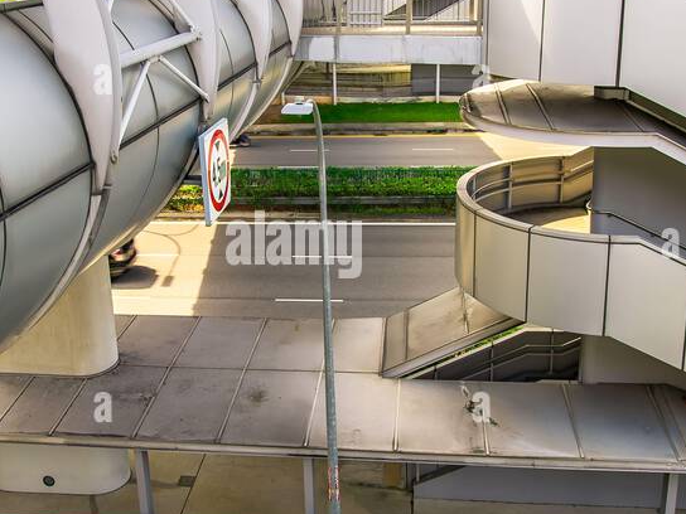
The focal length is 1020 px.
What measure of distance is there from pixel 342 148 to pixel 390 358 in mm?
26285

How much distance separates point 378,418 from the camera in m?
16.8

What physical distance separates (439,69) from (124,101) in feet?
142

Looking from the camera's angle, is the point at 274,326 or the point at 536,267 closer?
the point at 536,267

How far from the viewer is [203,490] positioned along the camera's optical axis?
1928 cm

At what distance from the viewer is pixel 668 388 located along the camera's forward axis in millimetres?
17709

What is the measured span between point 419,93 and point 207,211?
41529 mm

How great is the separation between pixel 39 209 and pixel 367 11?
1416 centimetres

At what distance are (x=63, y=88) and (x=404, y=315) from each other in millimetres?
12866

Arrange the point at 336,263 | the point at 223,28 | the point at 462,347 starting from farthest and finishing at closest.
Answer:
the point at 336,263 → the point at 462,347 → the point at 223,28

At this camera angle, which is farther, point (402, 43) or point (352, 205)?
point (352, 205)

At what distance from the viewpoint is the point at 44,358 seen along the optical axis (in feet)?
59.5

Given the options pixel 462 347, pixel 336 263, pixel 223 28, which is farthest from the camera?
pixel 336 263

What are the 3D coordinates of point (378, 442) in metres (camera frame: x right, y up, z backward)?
(0.56, -2.94, -15.97)

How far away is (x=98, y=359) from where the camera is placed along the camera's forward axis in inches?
713

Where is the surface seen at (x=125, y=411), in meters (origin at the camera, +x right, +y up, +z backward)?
(-3.67, -2.60, -16.88)

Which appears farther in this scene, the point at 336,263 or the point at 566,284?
the point at 336,263

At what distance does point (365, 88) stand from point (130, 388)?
3356 centimetres

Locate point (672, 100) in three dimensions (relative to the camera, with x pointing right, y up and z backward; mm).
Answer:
(4561, 2168, -14489)

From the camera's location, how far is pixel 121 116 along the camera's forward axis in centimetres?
917

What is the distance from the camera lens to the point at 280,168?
39377mm

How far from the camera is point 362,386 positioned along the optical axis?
1789 cm

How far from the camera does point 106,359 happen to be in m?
18.3
